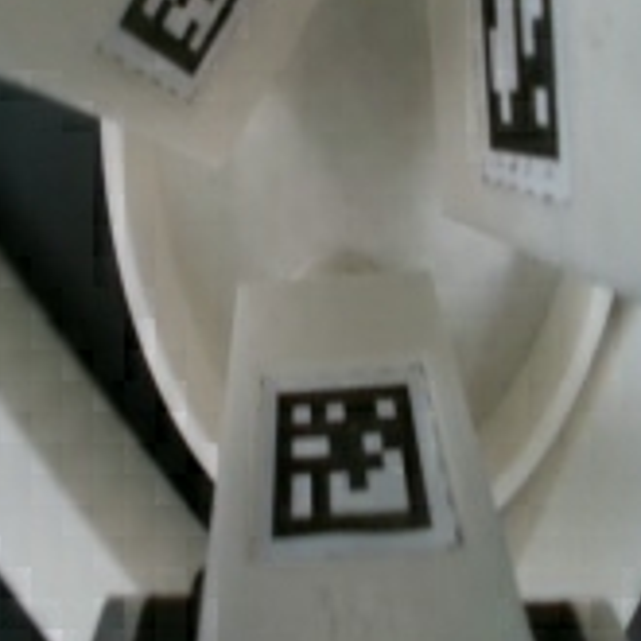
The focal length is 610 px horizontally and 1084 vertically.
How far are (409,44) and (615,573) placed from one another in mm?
75

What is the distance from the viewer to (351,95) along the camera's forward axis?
141 millimetres

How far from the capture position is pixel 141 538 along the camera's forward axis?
0.14m

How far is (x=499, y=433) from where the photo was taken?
0.439 feet

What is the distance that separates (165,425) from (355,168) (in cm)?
6.1

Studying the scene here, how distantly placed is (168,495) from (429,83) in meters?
0.08

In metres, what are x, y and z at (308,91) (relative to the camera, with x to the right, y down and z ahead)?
(-0.003, -0.030, 0.142)

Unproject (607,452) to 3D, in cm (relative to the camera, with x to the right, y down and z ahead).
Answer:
(5.5, 1.4, 11.8)

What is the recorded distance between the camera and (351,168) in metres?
0.14

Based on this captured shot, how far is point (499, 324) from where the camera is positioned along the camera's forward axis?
13.8cm

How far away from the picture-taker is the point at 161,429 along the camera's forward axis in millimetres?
157

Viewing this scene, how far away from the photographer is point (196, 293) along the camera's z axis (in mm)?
147

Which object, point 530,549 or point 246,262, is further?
point 246,262

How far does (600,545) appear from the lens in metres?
0.12

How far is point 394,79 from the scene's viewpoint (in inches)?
5.48

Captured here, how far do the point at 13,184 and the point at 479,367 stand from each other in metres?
0.12

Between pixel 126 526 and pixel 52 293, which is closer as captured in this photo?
pixel 126 526

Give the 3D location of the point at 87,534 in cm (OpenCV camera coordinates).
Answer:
(-5.3, 2.7, 13.9)

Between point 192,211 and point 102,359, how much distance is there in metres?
0.03

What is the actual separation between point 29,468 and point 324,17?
0.09 meters
